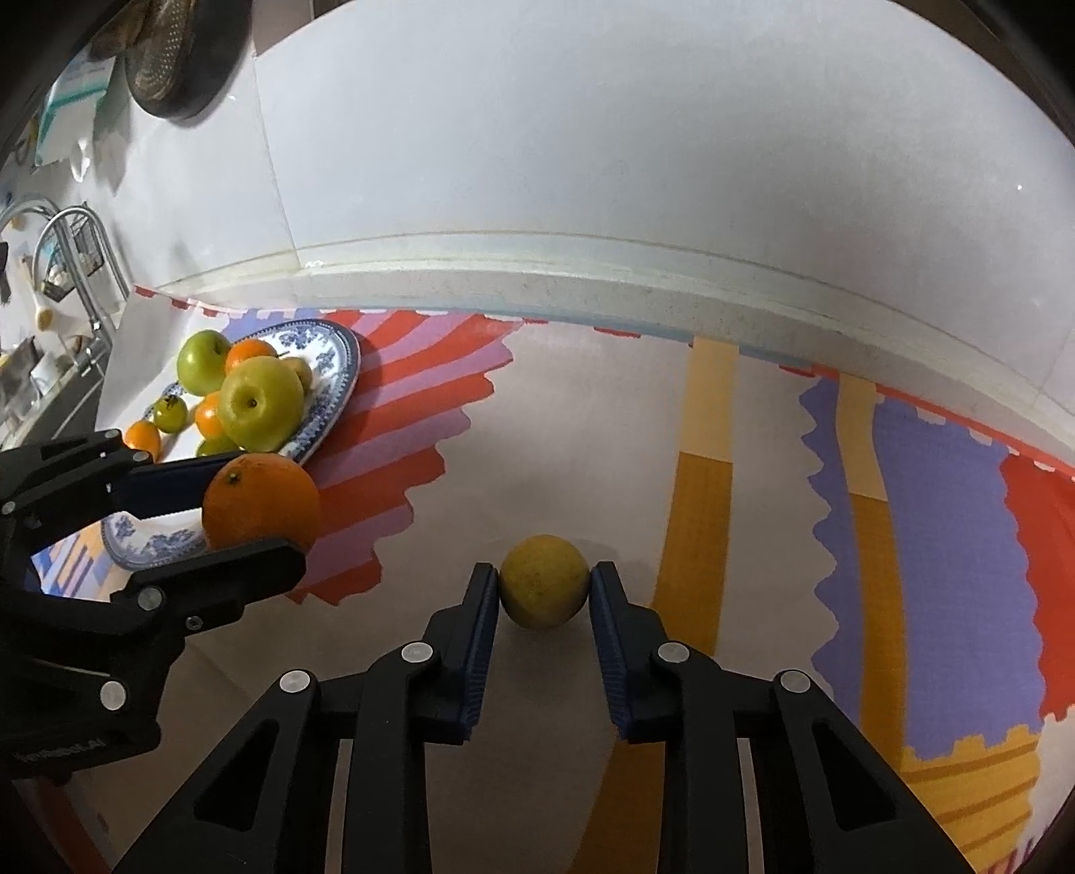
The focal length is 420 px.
Would you mind estimating how wide the yellow-green round fruit at (x=543, y=571) is in millimetres?
25 millimeters

Range to the blue-and-white plate in millimetres?
199 millimeters

Where along the depth axis is the yellow-green round fruit at (x=543, y=571), counting from the camera in millimetres?
110 millimeters

